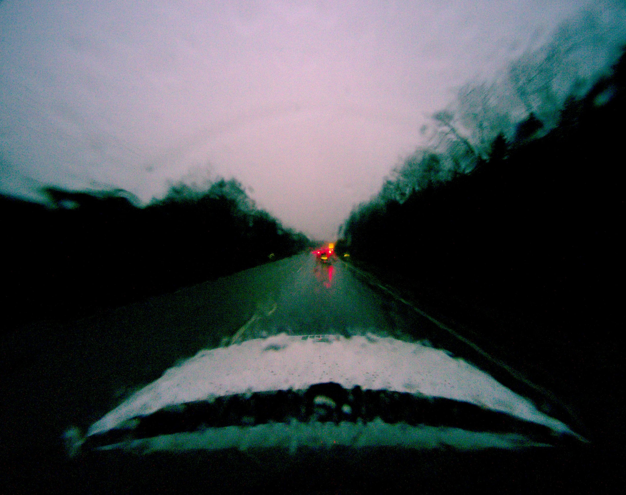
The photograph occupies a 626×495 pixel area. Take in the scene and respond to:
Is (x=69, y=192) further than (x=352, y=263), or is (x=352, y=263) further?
(x=352, y=263)

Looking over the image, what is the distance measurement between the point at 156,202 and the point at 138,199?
3003mm

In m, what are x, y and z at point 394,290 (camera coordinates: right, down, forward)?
(2.71, 1.55, 8.29)

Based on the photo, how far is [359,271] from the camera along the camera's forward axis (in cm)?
1489

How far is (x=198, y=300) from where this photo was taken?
23.2 feet

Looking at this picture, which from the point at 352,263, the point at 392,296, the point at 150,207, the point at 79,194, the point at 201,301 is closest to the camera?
the point at 201,301

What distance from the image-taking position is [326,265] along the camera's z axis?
23.1 meters

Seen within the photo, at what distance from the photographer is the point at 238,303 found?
6.42 meters

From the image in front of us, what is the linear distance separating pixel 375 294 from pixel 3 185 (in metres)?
12.8

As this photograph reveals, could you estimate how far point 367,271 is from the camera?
1496cm

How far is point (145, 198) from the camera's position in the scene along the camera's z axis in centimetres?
1762

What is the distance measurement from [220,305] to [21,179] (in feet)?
28.6

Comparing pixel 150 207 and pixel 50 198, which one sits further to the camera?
pixel 150 207

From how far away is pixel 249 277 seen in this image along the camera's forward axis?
12503 millimetres

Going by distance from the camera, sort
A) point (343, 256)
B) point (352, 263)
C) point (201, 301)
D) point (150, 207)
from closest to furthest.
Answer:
point (201, 301)
point (150, 207)
point (352, 263)
point (343, 256)

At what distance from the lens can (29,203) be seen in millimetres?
10361

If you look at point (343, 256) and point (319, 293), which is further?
point (343, 256)

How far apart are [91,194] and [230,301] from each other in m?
14.1

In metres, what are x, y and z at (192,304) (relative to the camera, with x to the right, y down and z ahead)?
(-3.47, 1.61, 6.54)

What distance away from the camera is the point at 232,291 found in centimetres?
832

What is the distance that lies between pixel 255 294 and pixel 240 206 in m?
25.8

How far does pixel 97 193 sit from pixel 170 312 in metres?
13.7

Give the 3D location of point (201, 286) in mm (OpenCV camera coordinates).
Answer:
(-4797, 1662, 9706)
